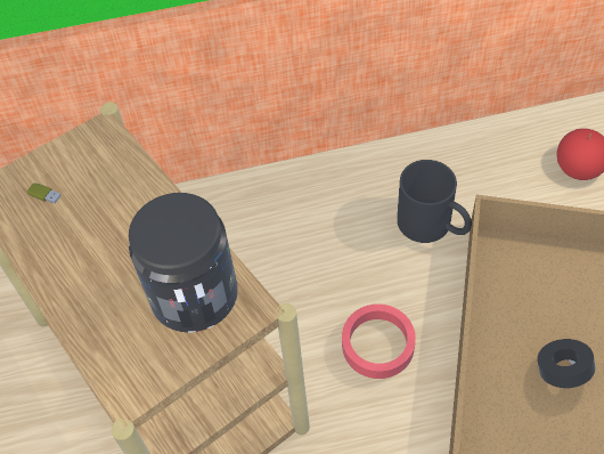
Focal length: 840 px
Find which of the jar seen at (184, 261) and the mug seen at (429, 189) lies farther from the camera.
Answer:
The mug
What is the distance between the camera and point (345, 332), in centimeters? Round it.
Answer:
Approx. 112 centimeters
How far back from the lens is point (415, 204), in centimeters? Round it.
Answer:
Approx. 115 centimeters
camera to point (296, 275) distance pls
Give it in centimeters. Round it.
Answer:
Approx. 120 centimeters
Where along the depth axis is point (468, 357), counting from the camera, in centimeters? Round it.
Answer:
Approx. 111 centimeters
